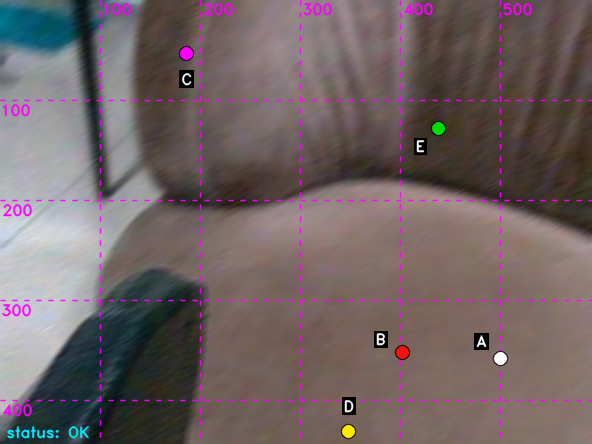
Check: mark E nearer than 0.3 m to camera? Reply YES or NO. NO
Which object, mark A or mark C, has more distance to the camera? Mark C
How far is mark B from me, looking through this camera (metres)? 0.476 m
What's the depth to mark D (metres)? 0.424 m
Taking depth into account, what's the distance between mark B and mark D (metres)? 0.084 m
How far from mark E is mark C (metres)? 0.309 m
